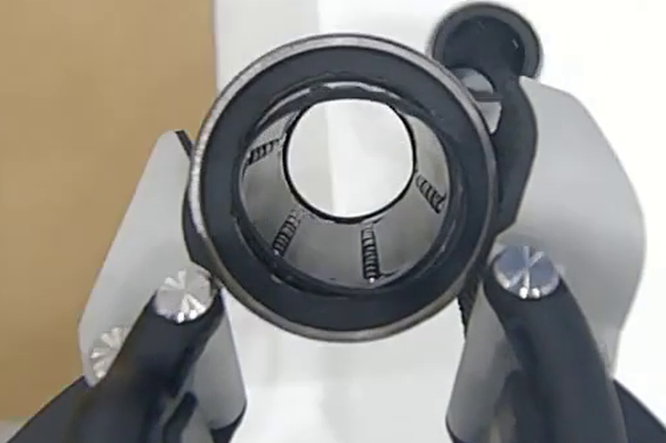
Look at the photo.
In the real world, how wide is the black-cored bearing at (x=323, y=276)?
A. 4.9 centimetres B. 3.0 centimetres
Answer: A. 4.9 centimetres
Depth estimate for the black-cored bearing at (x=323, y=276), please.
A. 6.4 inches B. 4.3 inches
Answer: B. 4.3 inches
